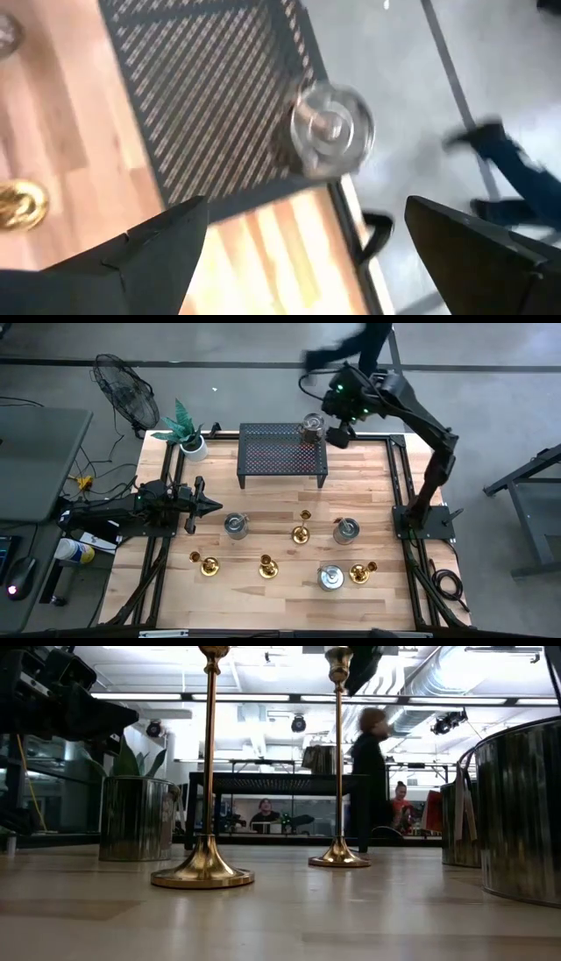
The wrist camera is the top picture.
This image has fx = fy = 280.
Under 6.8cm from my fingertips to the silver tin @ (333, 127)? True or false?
False.
